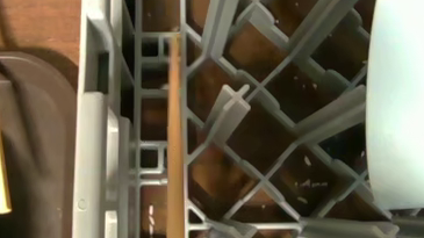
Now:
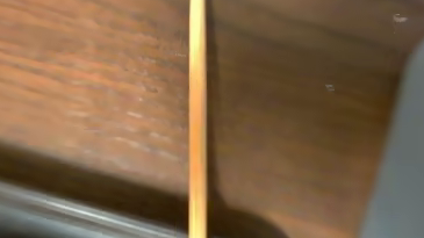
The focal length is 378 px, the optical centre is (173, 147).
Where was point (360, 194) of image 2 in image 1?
hidden
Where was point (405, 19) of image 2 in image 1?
out of view
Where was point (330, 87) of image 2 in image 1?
out of view
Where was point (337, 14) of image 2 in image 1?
out of view
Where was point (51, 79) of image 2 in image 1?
out of view
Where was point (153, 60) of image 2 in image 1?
out of view
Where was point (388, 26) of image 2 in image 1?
out of view
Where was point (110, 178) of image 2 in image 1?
out of view
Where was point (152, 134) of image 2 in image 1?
out of view
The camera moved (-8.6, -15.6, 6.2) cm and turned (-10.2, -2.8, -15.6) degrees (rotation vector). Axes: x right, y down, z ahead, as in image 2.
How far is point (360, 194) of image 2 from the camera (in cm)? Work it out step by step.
Same point in image 1: hidden, so can't triangulate
Depth ≈ 16.5 cm
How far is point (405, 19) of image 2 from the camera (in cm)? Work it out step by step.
Same point in image 1: out of view, so can't triangulate
Depth ≈ 16.4 cm
